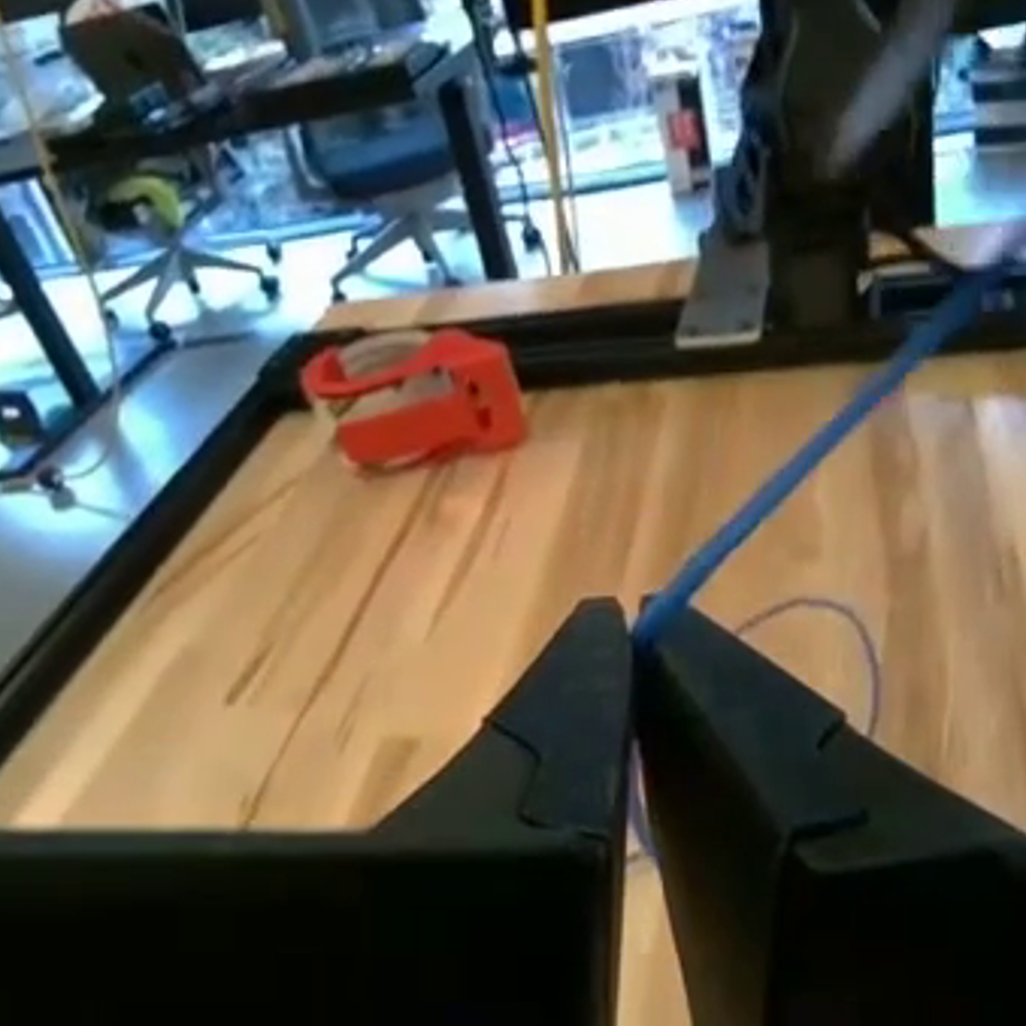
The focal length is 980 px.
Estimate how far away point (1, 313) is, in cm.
385.6
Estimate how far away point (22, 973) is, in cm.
3.6
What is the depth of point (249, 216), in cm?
359.3
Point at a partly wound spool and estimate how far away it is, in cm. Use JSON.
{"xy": [413, 391], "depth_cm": 55.4}
